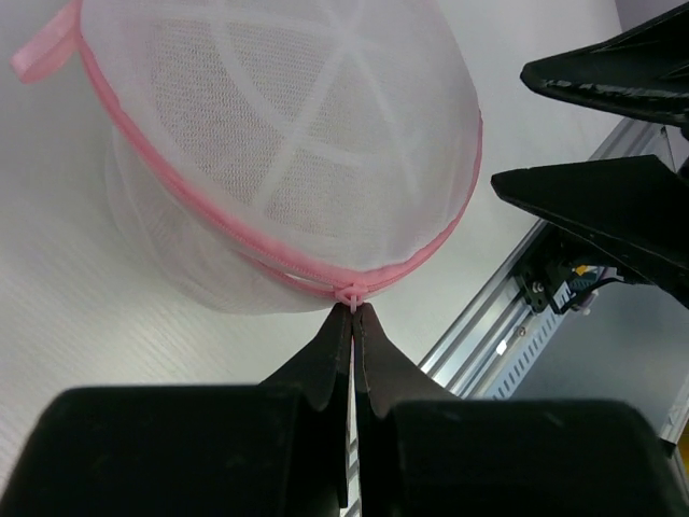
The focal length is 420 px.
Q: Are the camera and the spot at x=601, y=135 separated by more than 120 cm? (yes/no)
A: no
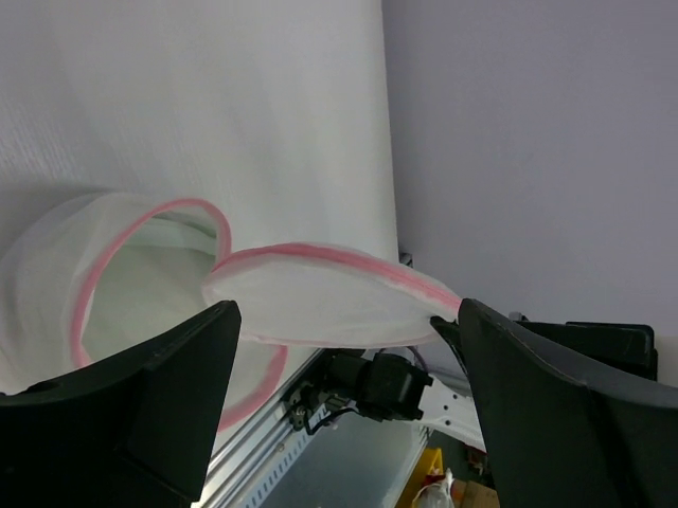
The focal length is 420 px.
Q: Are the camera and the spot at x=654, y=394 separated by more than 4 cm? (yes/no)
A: yes
